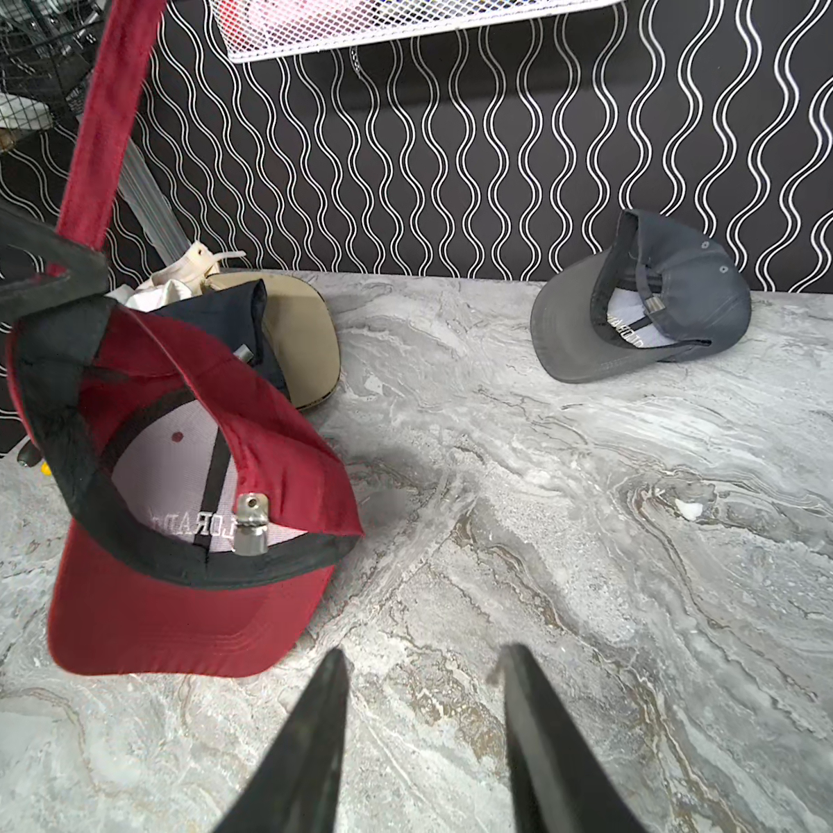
Prompt: I want to know the distance between the gripper fingertips and the silver buckle.
(A) 73.0 centimetres (B) 128.5 centimetres (C) 41.4 centimetres (D) 23.5 centimetres
Response: D

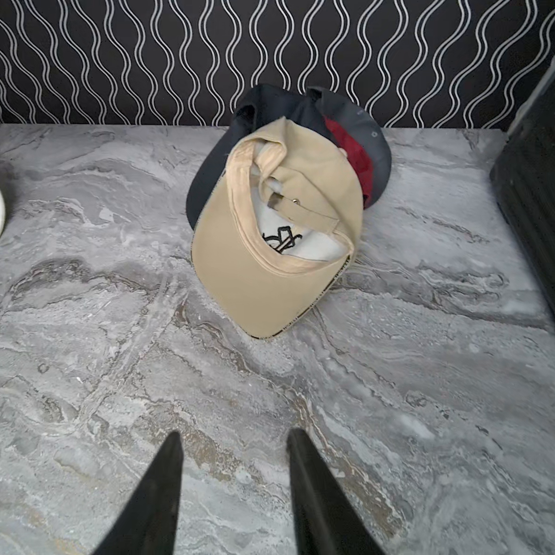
Prompt: I want to know the distance between the gripper fingertips and the small metal buckle seen at (273, 201).
(A) 22.9 centimetres (B) 32.4 centimetres (C) 16.1 centimetres
Response: B

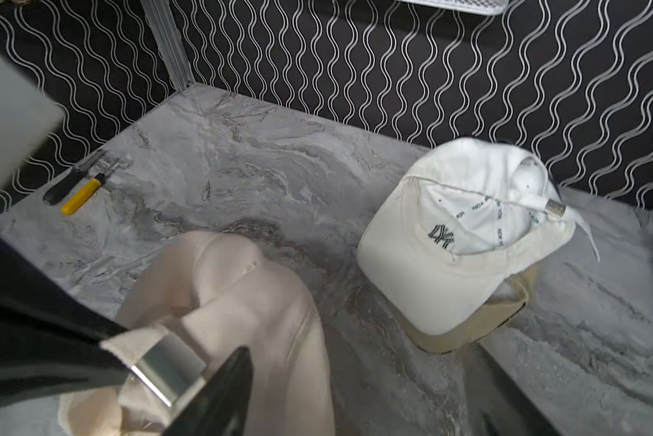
Prompt: I want to know the distance between the gripper fingertips and the buckle seen at (167, 372).
(A) 7.8 centimetres (B) 5.4 centimetres
Response: A

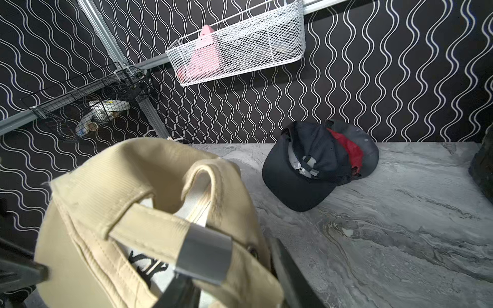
Prompt: I want to know the distance between the gripper fingertips and the metal buckle seen at (204, 252).
(A) 3.4 centimetres (B) 2.1 centimetres
Response: A

